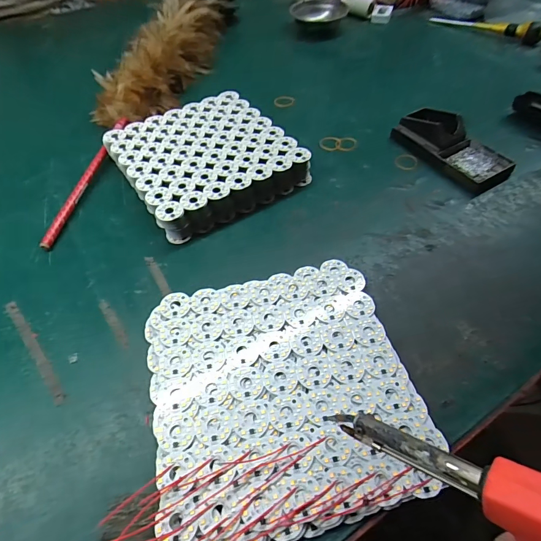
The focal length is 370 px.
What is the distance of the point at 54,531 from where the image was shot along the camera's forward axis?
10.72 inches

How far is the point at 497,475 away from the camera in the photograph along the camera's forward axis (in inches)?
7.52

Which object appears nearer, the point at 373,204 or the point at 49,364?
the point at 49,364

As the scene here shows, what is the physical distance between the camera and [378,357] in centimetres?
33.9

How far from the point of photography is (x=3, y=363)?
0.353 m

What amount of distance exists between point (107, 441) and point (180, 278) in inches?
6.84

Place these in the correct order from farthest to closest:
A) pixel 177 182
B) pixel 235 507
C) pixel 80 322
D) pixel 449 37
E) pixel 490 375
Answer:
pixel 449 37, pixel 177 182, pixel 80 322, pixel 490 375, pixel 235 507

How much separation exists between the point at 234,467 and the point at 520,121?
2.198 feet

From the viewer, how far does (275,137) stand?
50.9cm

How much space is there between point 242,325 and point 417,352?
0.171 m

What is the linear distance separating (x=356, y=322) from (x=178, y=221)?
0.227 meters

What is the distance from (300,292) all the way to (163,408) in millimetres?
170

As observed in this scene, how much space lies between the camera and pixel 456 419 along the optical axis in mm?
316

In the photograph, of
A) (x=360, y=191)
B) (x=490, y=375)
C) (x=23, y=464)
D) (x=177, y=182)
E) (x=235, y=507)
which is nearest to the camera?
(x=235, y=507)

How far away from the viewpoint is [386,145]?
55.4 cm

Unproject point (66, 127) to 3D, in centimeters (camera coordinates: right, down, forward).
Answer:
(-35.4, -24.9, 63.7)

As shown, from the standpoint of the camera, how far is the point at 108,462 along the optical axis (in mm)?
299

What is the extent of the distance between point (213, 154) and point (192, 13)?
413 millimetres

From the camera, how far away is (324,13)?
82.5 cm

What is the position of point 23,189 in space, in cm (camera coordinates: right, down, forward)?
(-33.9, -11.1, 50.3)

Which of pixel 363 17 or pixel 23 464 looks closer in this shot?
pixel 23 464

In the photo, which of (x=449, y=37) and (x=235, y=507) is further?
(x=449, y=37)

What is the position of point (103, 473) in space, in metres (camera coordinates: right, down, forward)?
(-0.133, 0.163, 0.294)
